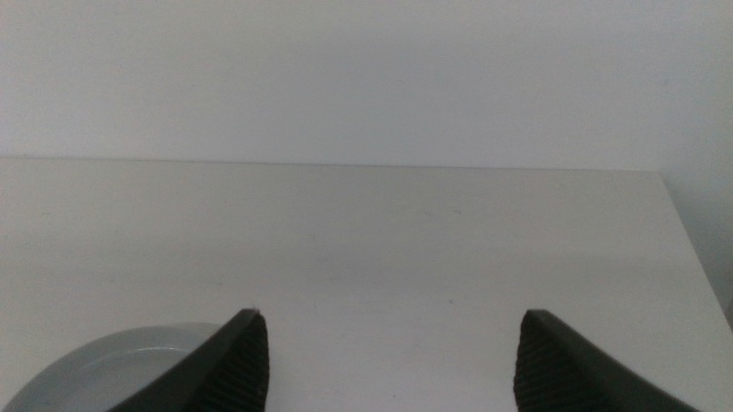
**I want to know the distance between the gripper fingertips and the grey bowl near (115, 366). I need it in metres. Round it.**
0.40 m.

